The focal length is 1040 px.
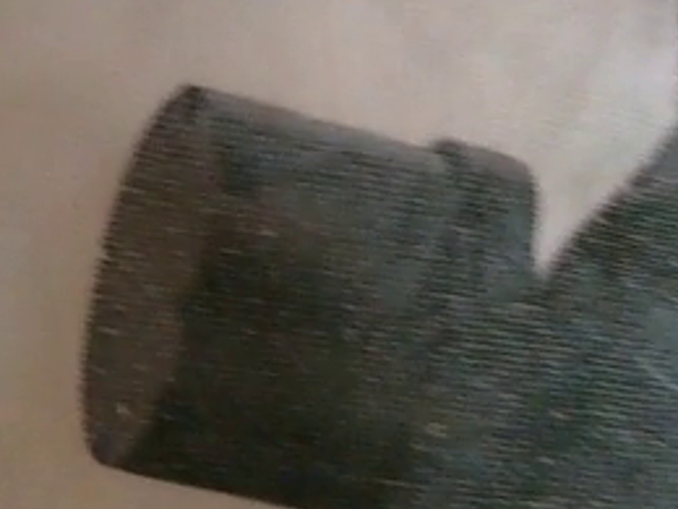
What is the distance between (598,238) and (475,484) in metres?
0.027

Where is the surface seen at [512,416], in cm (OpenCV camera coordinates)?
(1.7, 1.6, 10.2)

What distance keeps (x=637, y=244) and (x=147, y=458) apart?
52mm

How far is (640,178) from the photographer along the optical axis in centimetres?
10.3

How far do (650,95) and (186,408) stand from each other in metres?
0.055

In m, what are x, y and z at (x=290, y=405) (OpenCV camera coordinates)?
(-0.005, 0.015, 0.099)

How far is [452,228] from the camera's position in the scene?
10.1 centimetres

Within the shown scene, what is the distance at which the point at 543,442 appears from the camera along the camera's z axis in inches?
4.06

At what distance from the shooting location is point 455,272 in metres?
0.101

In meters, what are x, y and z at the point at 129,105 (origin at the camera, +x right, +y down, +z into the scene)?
(-0.019, -0.014, 0.095)

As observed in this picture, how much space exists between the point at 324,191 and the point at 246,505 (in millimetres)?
31

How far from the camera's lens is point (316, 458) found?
0.326 ft

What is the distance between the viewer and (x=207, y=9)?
0.096 m

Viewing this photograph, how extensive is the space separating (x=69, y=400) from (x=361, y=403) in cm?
2.8

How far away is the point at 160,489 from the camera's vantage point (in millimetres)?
98

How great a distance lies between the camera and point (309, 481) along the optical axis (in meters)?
0.099

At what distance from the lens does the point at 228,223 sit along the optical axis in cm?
9.7

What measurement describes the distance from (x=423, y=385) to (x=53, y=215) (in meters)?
0.039
